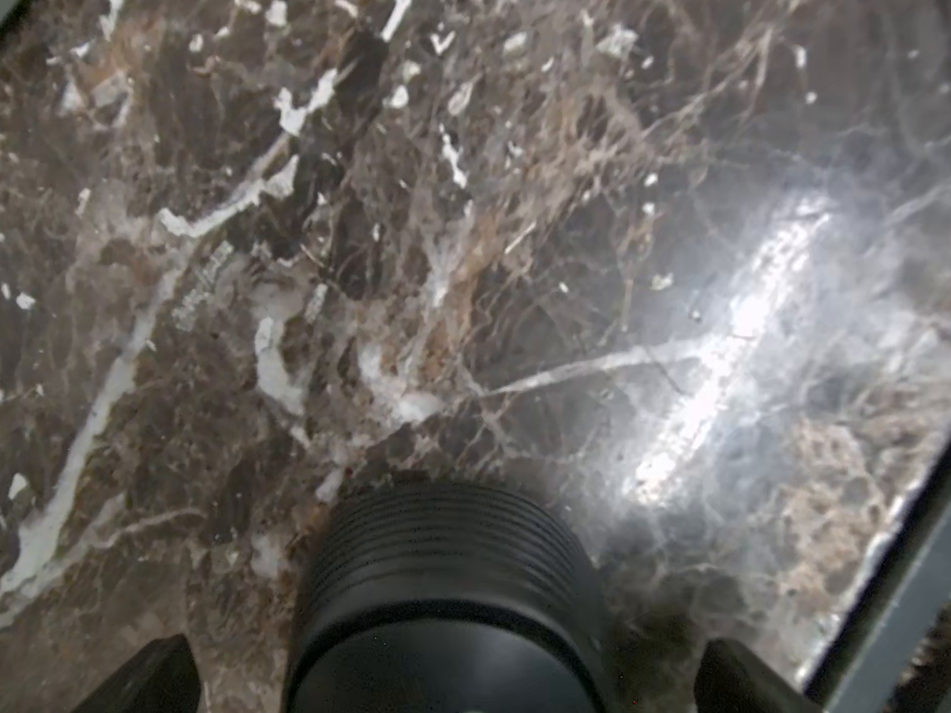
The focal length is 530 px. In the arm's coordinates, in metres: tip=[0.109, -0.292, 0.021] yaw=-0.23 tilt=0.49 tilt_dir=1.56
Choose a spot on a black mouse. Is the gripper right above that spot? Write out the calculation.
Black mouse: at (454, 684)
Spot straight below the gripper: (443, 668)
Offset right in the picture ≈ 0.004 m
Offset up in the picture ≈ 0.007 m (as if seen from straight overhead; perspective puts the point's pixel below the landing spot)
Picture right, in the arm's axes = (cos(yaw), sin(yaw)) = (cos(-0.23), sin(-0.23)) = (0.974, -0.228)
Picture up, in the arm's axes = (-sin(yaw), cos(yaw)) = (0.228, 0.974)
Move = offset right * picture right + offset up * picture up = 0.004 * (0.974, -0.228) + 0.007 * (0.228, 0.974) = (0.005, 0.006) m
Target = tip + move = (0.109, -0.292) + (0.005, 0.006) = (0.114, -0.286) m
Distance to move = sqrt(0.005^2 + 0.006^2) = 0.008 m
Lined up (within 0.02 m)? 0.008 < 0.02, so yes
